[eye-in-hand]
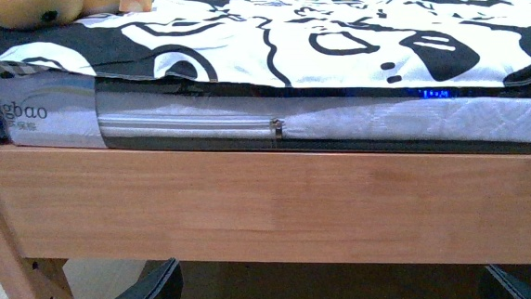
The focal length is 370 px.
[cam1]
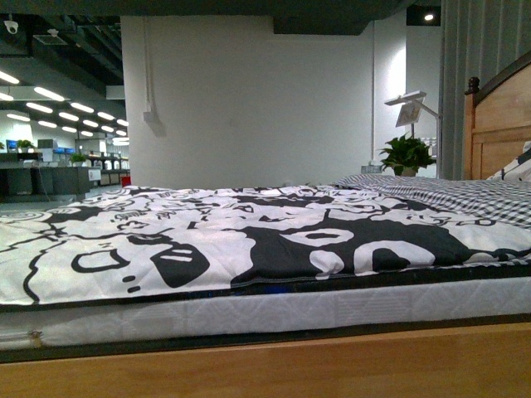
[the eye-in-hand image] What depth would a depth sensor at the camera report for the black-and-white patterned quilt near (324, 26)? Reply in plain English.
Relative to the camera, the black-and-white patterned quilt near (324, 26) sits at a depth of 0.471m.

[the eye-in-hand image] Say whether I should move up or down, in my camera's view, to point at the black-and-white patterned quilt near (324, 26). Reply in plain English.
To face the black-and-white patterned quilt near (324, 26) head-on, the arm should shift in its camera frame up.

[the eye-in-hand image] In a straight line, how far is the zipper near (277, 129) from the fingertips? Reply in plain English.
Distance from the fingertips to the zipper near (277, 129): 0.323m.

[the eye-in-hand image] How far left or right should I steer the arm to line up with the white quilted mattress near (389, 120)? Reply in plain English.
The side-to-side move that centers the gripper on the white quilted mattress near (389, 120) is 0.092m to the right.

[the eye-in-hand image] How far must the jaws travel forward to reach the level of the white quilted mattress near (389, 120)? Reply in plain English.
Along where the gripper points, the separation between its tips and the white quilted mattress near (389, 120) is 0.310m.

